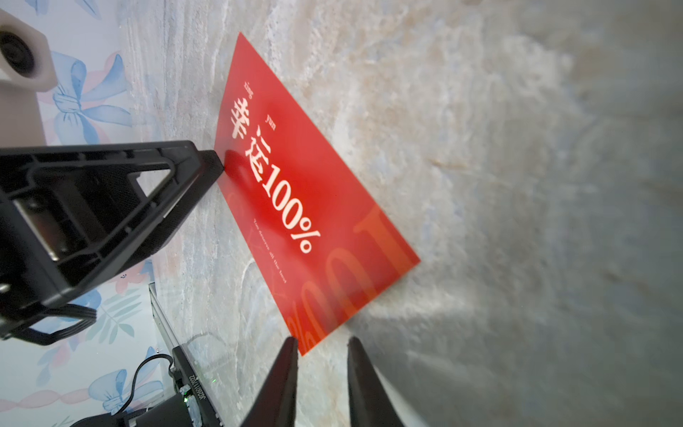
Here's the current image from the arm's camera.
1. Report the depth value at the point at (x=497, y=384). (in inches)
About 2.6in.
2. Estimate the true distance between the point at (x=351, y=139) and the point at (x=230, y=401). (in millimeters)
About 261mm.
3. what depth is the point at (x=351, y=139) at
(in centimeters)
About 9.1cm.
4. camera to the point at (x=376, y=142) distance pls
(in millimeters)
About 83mm.
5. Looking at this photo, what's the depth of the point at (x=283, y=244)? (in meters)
About 0.129m.
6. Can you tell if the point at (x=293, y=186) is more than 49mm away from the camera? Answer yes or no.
Yes.
